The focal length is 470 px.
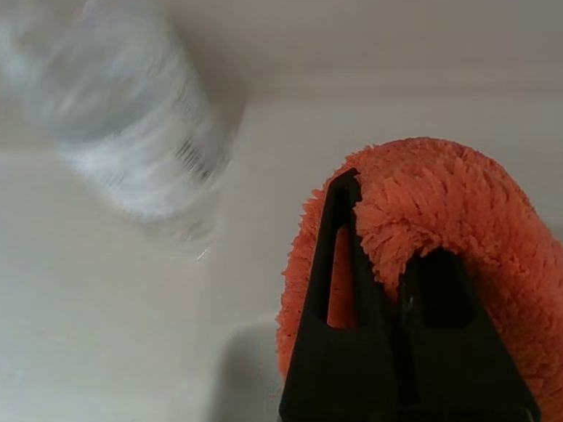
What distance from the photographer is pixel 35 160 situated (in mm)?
342

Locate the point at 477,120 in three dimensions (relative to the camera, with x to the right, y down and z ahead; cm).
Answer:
(9.5, -4.4, 21.9)

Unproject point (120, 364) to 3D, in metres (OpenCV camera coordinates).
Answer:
(-0.082, 0.079, 0.253)

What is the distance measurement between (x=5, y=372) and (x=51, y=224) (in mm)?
93

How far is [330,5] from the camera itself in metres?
0.20

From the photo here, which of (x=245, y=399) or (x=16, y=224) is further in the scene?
(x=16, y=224)

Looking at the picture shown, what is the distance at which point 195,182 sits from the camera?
0.23 meters

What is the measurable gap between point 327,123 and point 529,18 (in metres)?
0.10

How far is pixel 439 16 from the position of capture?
0.20 m

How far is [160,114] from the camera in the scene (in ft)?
0.66

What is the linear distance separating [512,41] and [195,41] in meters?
0.15

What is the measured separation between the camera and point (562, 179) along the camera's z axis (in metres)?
0.19

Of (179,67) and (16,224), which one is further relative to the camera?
(16,224)

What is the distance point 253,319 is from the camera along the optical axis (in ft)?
0.64

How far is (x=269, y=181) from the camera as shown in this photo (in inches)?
9.05

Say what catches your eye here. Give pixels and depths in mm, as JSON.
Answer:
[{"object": "counter", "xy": [49, 301], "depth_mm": 285}]

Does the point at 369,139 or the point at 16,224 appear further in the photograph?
the point at 16,224

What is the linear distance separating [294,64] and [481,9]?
89 mm
